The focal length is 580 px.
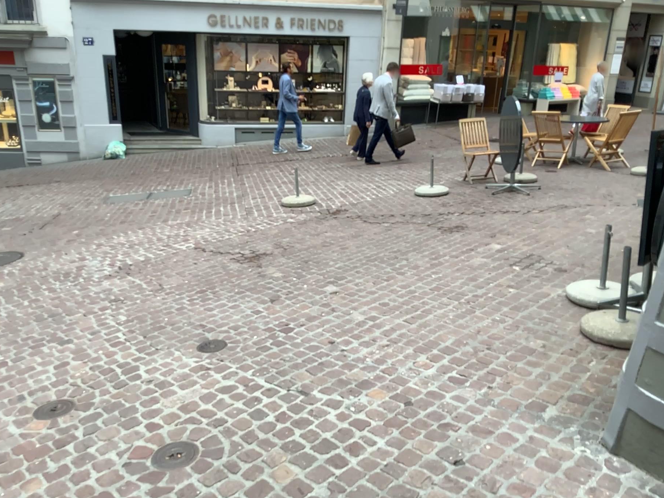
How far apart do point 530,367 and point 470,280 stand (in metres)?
1.45

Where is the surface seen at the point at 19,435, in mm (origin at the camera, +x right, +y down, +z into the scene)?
(-1500, 897, 2763)

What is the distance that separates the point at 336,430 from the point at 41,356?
2.09 m

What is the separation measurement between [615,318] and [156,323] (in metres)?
2.95

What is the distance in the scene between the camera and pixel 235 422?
2765 mm

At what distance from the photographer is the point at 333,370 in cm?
321

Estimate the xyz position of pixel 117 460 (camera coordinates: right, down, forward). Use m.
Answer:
(-0.94, 0.93, 2.53)

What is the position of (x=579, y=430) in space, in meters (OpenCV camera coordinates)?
(1.08, 0.79, 2.55)

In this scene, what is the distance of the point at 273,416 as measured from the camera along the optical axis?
9.16 feet

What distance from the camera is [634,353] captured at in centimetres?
227

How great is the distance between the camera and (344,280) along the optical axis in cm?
466

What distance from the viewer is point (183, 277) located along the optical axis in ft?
16.3

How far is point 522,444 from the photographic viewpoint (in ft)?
8.11

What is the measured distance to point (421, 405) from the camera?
2810 mm

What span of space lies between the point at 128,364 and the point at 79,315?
1098 mm

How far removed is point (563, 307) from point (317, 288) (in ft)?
5.80

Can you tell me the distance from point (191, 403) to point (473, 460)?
1.42 metres

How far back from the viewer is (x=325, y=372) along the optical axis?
10.4 ft
